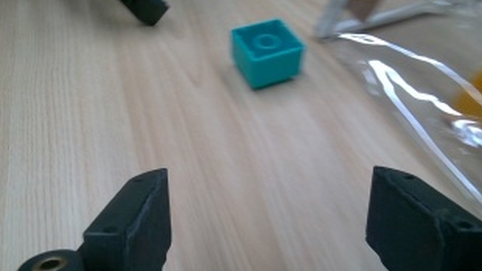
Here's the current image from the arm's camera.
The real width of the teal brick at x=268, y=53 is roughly 4 cm.
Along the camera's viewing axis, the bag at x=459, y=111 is 19 cm out.
